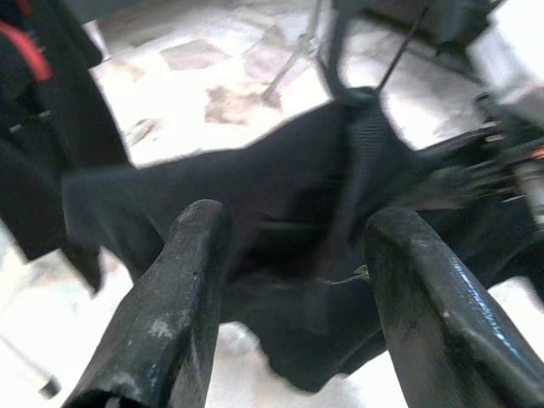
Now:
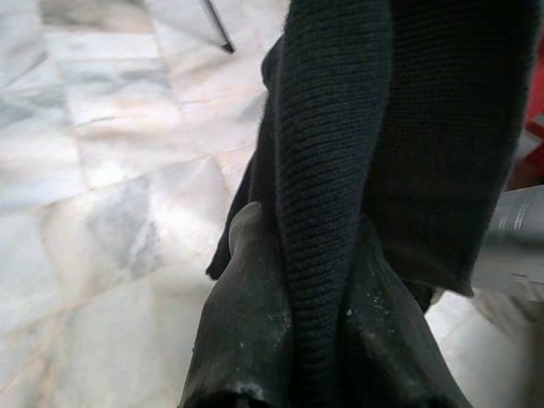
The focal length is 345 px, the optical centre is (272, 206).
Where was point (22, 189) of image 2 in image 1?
hidden
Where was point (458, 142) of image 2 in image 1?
moved
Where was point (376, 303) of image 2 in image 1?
on the gripper
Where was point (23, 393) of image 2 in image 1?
out of view
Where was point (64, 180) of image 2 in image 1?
hidden
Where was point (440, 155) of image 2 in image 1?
moved
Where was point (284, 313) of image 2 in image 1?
on the gripper
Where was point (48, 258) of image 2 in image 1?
hidden
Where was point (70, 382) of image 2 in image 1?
out of view
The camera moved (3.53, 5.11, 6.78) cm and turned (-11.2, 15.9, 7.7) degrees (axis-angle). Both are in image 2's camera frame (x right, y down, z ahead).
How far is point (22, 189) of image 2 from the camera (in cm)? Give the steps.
Same point in image 1: hidden, so can't triangulate
Estimated depth ~ 78.1 cm
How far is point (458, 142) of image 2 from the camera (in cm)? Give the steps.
Same point in image 1: it moved, so can't triangulate
Estimated depth ~ 8.1 cm
